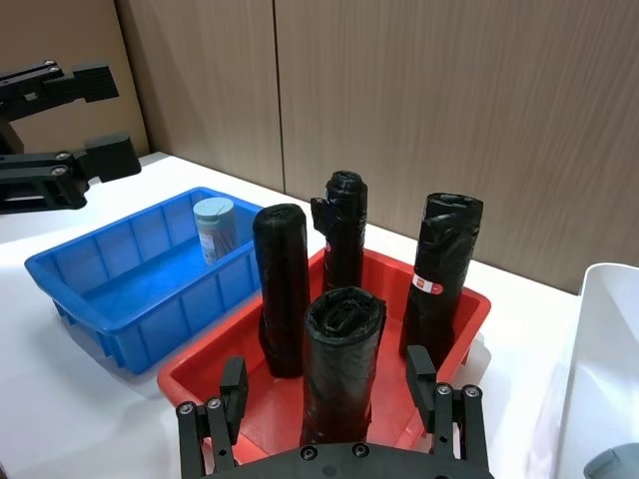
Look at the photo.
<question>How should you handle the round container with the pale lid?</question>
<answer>Grip it gently around its sides and keep it upright so the lid stays on.</answer>
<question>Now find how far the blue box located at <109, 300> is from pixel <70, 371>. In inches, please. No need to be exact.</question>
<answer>~4 inches.</answer>
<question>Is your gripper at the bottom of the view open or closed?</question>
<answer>It is open.</answer>
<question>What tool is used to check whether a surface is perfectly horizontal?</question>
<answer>A spirit level.</answer>
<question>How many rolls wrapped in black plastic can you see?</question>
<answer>Four rolls.</answer>
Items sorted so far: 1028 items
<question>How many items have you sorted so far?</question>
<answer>1028 items</answer>
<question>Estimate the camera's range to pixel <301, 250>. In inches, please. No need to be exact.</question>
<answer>~12 inches.</answer>
